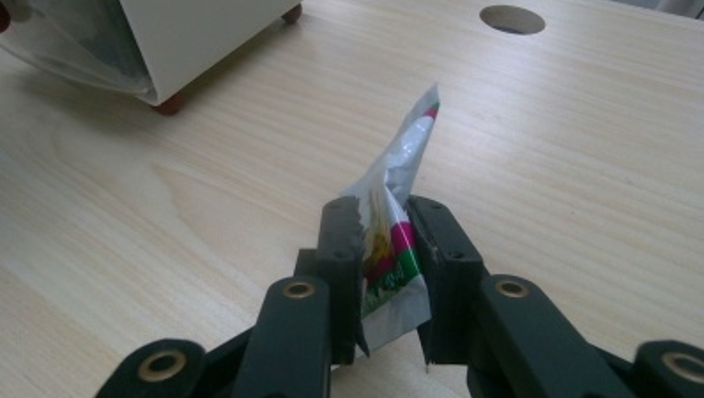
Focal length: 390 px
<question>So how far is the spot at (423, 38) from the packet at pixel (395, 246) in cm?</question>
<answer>Somewhere around 22.7 cm.</answer>
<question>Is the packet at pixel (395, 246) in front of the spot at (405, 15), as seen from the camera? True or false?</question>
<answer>True</answer>
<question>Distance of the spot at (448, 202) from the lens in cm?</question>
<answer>Close to 17.7 cm.</answer>
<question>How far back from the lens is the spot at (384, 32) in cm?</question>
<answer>Roughly 27.5 cm.</answer>
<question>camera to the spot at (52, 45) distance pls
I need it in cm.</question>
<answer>Its depth is about 17.3 cm.</answer>
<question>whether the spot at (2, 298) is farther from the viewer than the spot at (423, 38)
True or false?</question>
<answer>False</answer>
